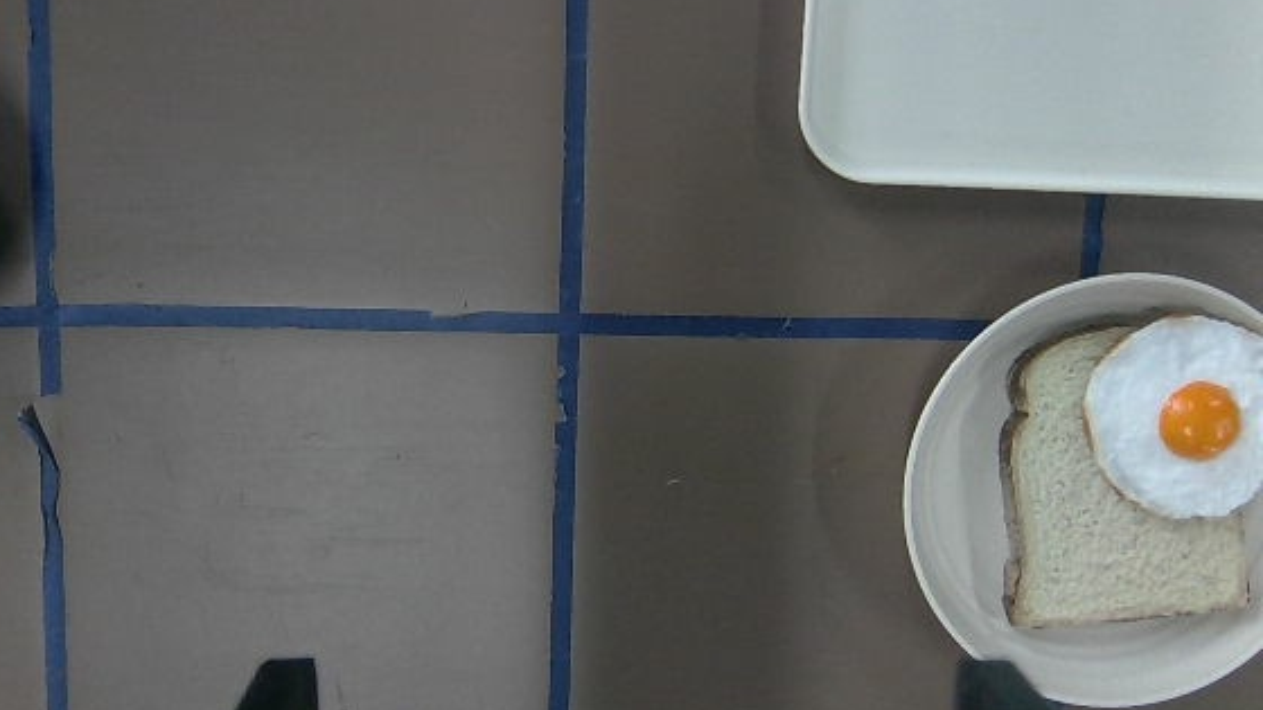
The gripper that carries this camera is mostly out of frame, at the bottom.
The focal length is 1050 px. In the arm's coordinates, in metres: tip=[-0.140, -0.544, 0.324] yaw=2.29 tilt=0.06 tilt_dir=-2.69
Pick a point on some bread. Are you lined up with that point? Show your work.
Bread: at (1094, 560)
Going straight down, the gripper lands at: (569, 396)
Gap right in the image ≈ 0.236 m
Gap up in the image ≈ -0.079 m
Image right, in the arm's axes = (cos(yaw), sin(yaw)) = (cos(2.29), sin(2.29)) = (-0.659, 0.752)
Image up, in the arm's axes = (-sin(yaw), cos(yaw)) = (-0.752, -0.659)
Move = gap right × image right + gap up × image up = 0.236 × (-0.659, 0.752) + (-0.079) × (-0.752, -0.659) = (-0.096, 0.230) m
Target = tip + move = (-0.140, -0.544) + (-0.096, 0.230) = (-0.236, -0.314) m
Distance to move = √((-0.096)² + 0.230²) = 0.249 m
Lined up (within 0.02 m)? 0.249 ≥ 0.02, so no
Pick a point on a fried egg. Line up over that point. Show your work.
Fried egg: at (1176, 395)
Going straight down, the gripper lands at: (569, 396)
Gap right in the image ≈ 0.267 m
Gap up in the image ≈ -0.002 m
Image right, in the arm's axes = (cos(yaw), sin(yaw)) = (cos(2.29), sin(2.29)) = (-0.659, 0.752)
Image up, in the arm's axes = (-sin(yaw), cos(yaw)) = (-0.752, -0.659)
Move = gap right × image right + gap up × image up = 0.267 × (-0.659, 0.752) + (-0.002) × (-0.752, -0.659) = (-0.174, 0.202) m
Target = tip + move = (-0.140, -0.544) + (-0.174, 0.202) = (-0.314, -0.342) m
Distance to move = √((-0.174)² + 0.202²) = 0.267 m
Already lined up (within 0.02 m)? 0.267 ≥ 0.02, so no
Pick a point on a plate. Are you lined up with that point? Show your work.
Plate: at (1115, 666)
Going straight down, the gripper lands at: (569, 396)
Gap right in the image ≈ 0.250 m
Gap up in the image ≈ -0.132 m
Image right, in the arm's axes = (cos(yaw), sin(yaw)) = (cos(2.29), sin(2.29)) = (-0.659, 0.752)
Image up, in the arm's axes = (-sin(yaw), cos(yaw)) = (-0.752, -0.659)
Move = gap right × image right + gap up × image up = 0.250 × (-0.659, 0.752) + (-0.132) × (-0.752, -0.659) = (-0.065, 0.275) m
Target = tip + move = (-0.140, -0.544) + (-0.065, 0.275) = (-0.205, -0.269) m
Distance to move = √((-0.065)² + 0.275²) = 0.283 m
Lined up (within 0.02 m)? 0.283 ≥ 0.02, so no
